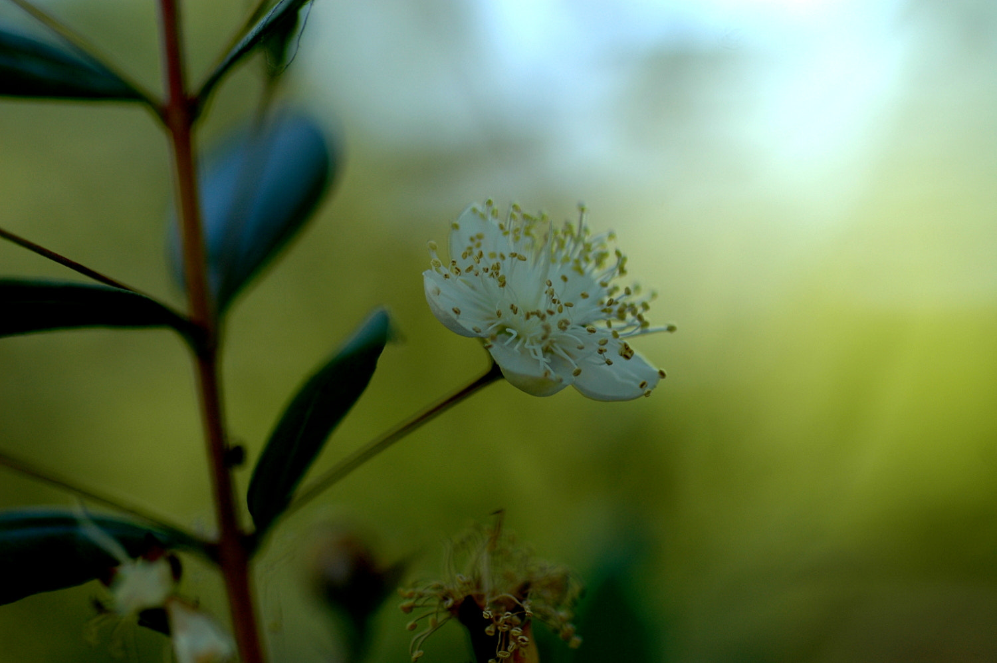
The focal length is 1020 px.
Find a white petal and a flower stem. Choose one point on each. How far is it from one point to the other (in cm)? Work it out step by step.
White petal: at (616, 378), depth: about 8.9 cm
Flower stem: at (390, 437), depth: about 8.2 cm
Gap in the image plane: about 2.0 cm
Depth gap = 8.9 - 8.2 = 0.7 cm
Total distance = sqrt(gap in the image plane^2 + depth gap^2) = sqrt(2.0^2 + 0.7^2) = 2.1 cm
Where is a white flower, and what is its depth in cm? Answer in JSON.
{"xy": [544, 304], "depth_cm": 9.5}
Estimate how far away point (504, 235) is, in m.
0.097
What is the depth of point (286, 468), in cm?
7.6
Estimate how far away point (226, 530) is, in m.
0.077
